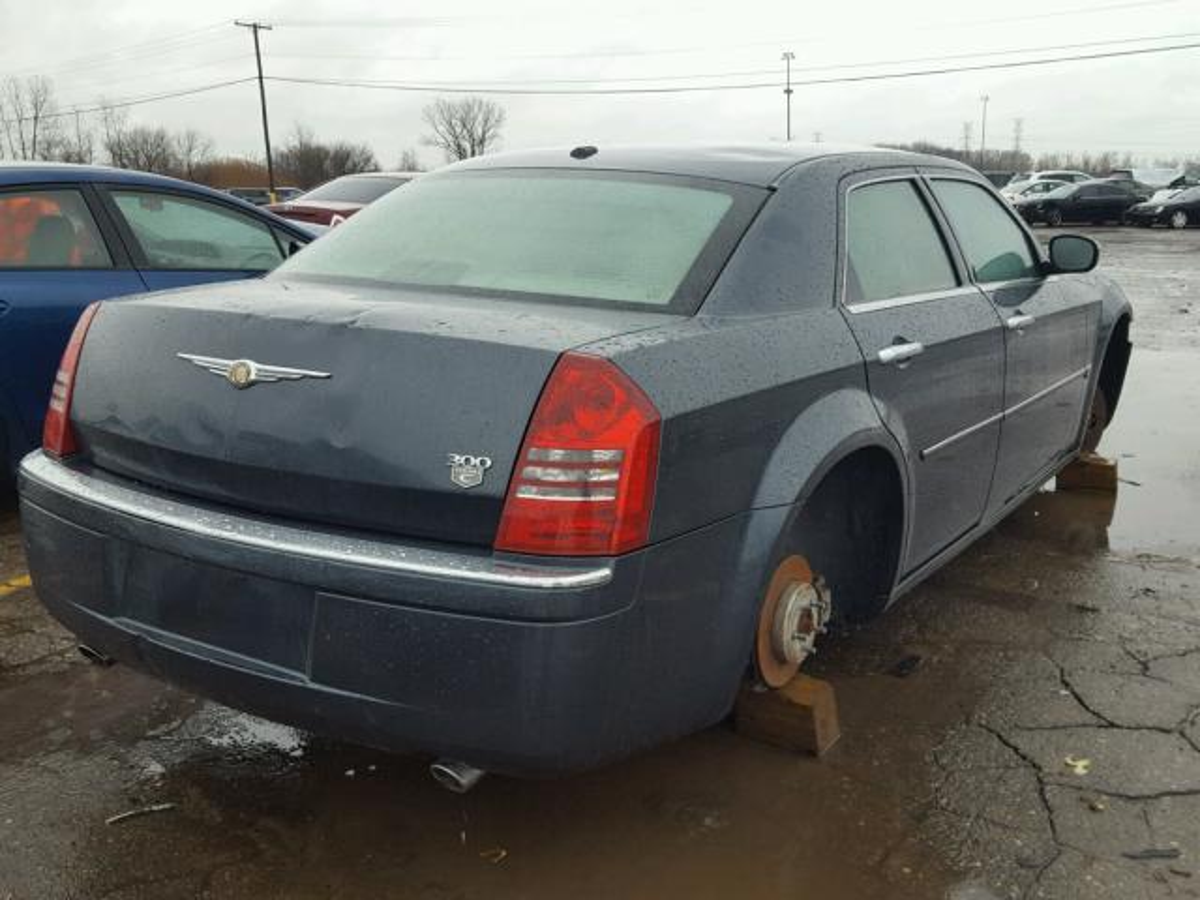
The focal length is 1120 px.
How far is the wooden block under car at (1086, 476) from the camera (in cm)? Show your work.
Edges: (1056, 476), (1118, 479)
Real size ~ 30.3 cm
Apparent size = sqrt((1118 - 1056)**2 + (479 - 476)**2) = 62 px
Depth = focal length * real size / apparent size = 1120 * 30.3 / 62 = 547.4 cm
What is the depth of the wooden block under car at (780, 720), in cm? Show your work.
Edges: (732, 716), (839, 716)
Real size ~ 27.6 cm
Apparent size = 839 - 732 = 107 px
Depth = focal length * real size / apparent size = 1120 * 27.6 / 107 = 288.9 cm
